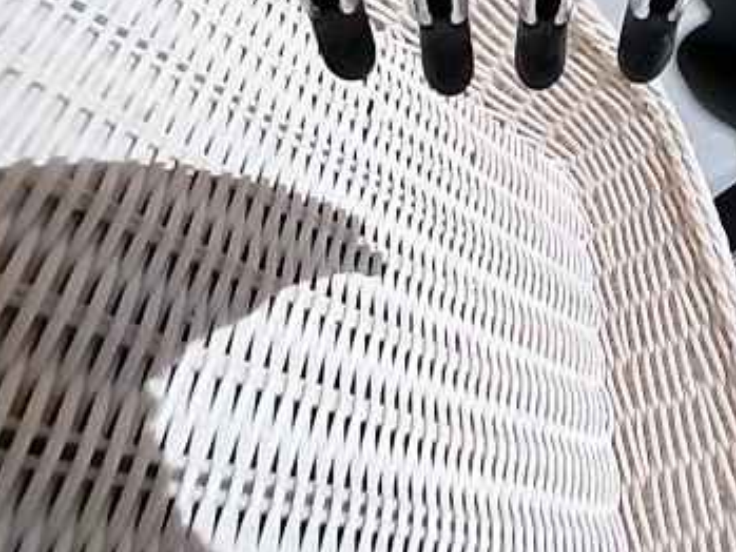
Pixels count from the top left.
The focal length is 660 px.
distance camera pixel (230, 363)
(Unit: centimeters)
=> Roughly 17 centimeters.
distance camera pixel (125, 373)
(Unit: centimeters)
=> Roughly 16 centimeters.
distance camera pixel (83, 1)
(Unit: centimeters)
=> Roughly 19 centimeters.
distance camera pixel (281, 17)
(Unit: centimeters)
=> Roughly 24 centimeters.
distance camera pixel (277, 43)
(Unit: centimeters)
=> Roughly 23 centimeters.
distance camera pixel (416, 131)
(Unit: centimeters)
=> Roughly 26 centimeters.
